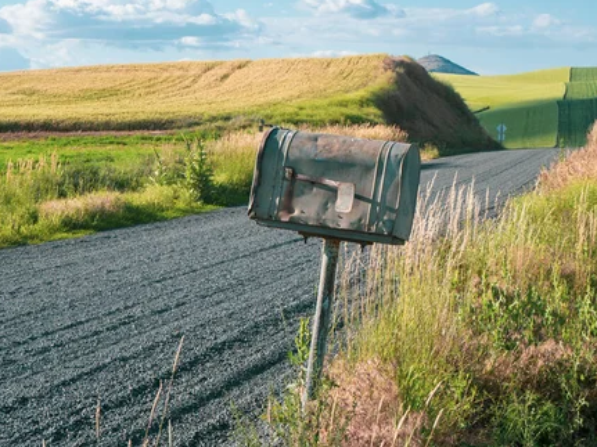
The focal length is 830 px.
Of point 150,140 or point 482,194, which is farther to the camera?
point 150,140

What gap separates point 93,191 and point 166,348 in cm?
938

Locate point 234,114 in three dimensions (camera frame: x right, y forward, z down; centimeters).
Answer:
(-306, 3998, -525)

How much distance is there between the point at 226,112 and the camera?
40437 mm

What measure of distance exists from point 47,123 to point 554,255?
3465 cm

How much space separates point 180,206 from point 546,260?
28.9 feet

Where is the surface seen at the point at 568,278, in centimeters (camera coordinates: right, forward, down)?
(251, 782, 52)

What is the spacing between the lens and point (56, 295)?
327 inches

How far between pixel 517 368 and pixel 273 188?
92.9 inches

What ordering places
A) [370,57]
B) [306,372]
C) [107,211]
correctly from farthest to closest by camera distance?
1. [370,57]
2. [107,211]
3. [306,372]

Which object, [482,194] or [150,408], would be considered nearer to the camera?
[150,408]

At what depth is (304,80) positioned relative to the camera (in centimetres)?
5597

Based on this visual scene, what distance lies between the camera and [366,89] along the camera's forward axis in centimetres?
4804

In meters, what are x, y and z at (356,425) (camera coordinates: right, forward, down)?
(0.32, 4.56, 1.11)

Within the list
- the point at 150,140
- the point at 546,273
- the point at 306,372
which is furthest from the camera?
the point at 150,140

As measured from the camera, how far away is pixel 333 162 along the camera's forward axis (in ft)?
13.1

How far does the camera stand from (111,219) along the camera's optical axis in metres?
13.4

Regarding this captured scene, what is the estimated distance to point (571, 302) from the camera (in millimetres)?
7324

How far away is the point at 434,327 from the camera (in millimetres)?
5236

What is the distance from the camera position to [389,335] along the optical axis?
5170 millimetres

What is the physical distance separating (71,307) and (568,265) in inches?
186

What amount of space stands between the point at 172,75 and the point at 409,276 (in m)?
58.3

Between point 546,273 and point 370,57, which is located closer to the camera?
point 546,273
